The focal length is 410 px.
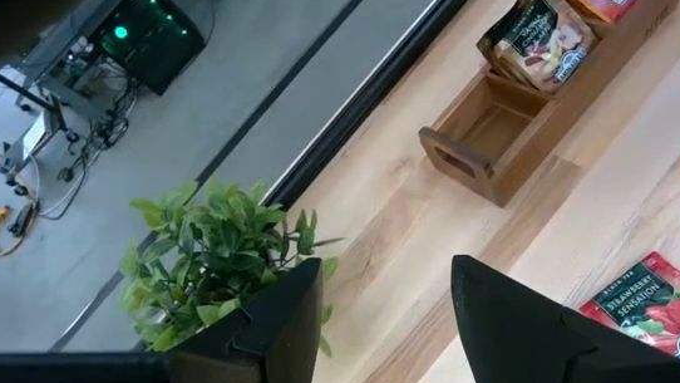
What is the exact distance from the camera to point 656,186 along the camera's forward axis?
29.0 centimetres

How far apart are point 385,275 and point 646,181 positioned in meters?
0.22

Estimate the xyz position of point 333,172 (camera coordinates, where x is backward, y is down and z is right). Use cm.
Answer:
(-45.1, -2.0, -0.7)

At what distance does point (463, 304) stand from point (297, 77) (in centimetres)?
206.8

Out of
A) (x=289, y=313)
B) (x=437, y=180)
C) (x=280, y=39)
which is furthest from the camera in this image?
(x=280, y=39)

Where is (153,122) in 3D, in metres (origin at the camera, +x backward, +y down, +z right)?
(-2.545, -0.422, -1.145)

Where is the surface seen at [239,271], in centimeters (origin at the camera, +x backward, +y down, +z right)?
(-30.7, 6.1, -7.6)

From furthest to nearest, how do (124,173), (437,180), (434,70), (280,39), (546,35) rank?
(124,173) > (280,39) > (434,70) > (437,180) > (546,35)

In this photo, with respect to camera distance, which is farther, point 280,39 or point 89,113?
point 89,113

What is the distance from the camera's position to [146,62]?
98.71 inches

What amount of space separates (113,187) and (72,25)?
0.92 meters

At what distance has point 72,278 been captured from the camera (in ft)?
7.26

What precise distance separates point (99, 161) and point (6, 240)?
0.86 metres

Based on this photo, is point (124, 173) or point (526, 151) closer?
point (526, 151)

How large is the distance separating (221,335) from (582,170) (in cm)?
33.8

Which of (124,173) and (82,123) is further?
(82,123)

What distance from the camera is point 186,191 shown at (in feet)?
0.98

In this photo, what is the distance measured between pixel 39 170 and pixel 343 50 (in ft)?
8.09

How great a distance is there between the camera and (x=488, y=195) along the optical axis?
13.25 inches

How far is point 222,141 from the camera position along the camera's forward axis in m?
2.13

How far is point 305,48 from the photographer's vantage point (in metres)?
2.14

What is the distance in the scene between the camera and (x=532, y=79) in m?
0.32

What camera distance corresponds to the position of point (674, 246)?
0.27m
